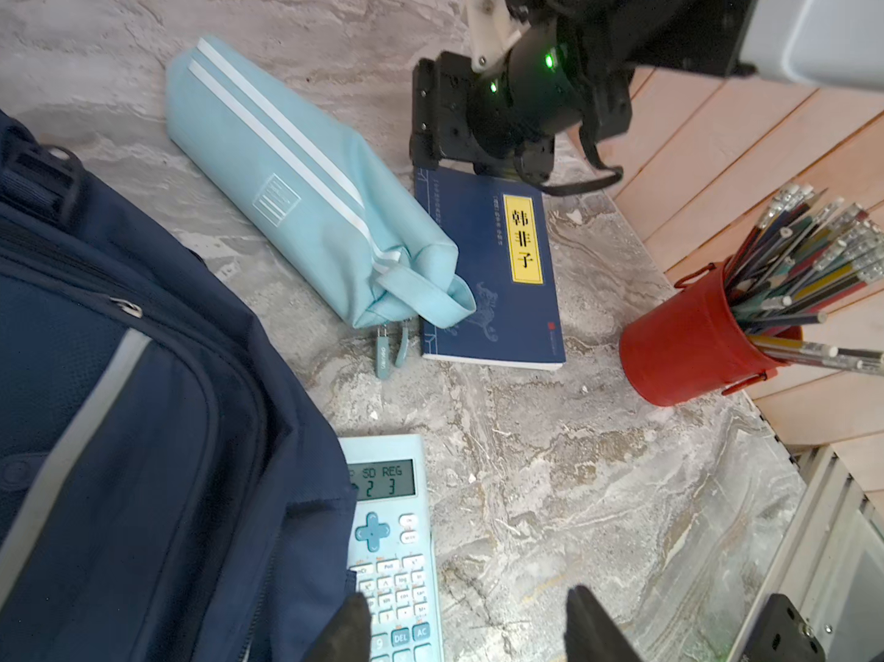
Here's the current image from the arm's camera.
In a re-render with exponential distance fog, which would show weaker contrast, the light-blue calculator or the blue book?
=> the blue book
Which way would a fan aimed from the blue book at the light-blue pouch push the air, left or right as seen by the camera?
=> left
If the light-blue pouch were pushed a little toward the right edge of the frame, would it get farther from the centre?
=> no
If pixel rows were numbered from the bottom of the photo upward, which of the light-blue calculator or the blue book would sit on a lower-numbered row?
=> the light-blue calculator
